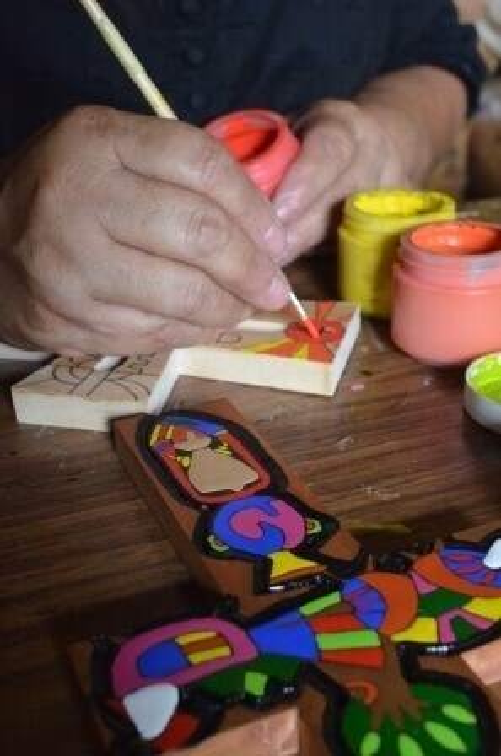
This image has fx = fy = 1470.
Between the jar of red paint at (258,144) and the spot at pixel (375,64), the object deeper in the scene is the spot at pixel (375,64).
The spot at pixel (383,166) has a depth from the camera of sixty-nine centimetres.
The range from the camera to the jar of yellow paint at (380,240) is fifty-six centimetres.
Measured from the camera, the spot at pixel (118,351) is fifty-three centimetres away.
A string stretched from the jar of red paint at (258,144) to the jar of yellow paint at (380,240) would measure nine centimetres.
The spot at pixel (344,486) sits forty-six centimetres from the camera.
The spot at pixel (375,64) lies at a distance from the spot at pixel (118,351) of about thirty-eight centimetres.
